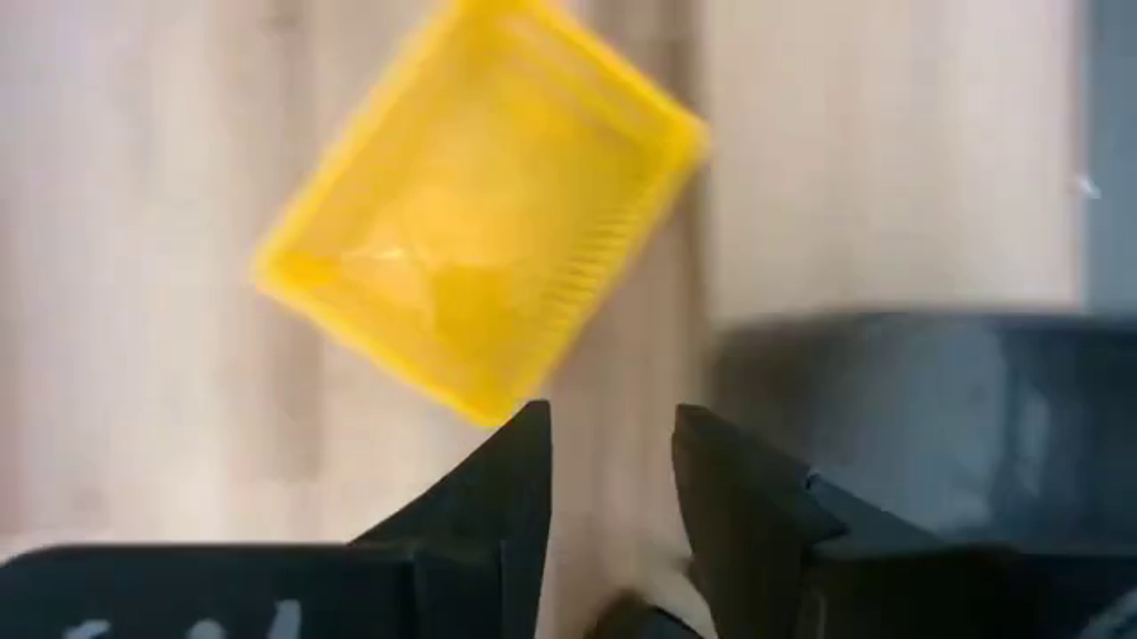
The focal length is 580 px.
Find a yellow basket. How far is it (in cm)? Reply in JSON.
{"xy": [471, 231], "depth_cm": 28.4}
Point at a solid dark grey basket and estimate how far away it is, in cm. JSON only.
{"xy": [889, 391], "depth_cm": 31.0}
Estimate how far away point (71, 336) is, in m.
0.256
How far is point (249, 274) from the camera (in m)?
0.267
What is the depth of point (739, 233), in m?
0.298
